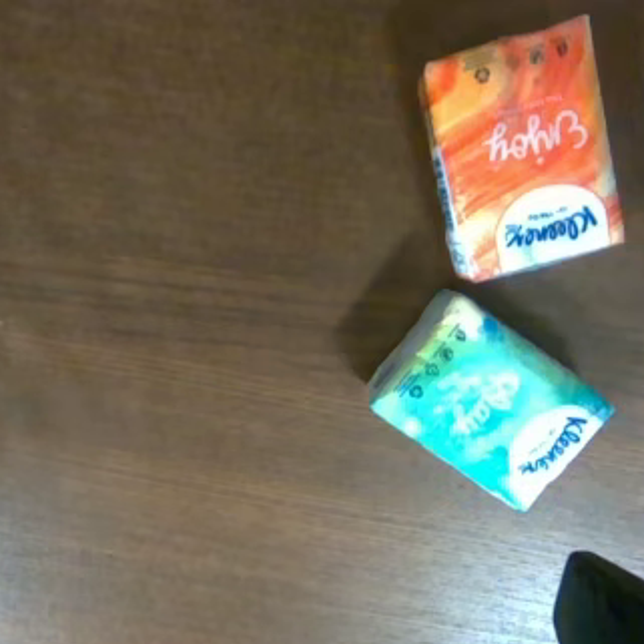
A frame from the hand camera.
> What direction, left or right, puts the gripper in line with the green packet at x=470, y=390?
Right!
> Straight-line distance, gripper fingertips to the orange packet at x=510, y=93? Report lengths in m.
Close to 0.189 m.
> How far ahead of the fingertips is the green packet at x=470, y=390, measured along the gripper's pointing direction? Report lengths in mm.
I'd say 136 mm.
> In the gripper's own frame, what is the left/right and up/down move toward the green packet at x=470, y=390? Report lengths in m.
It's 0.082 m to the right and 0.040 m down.
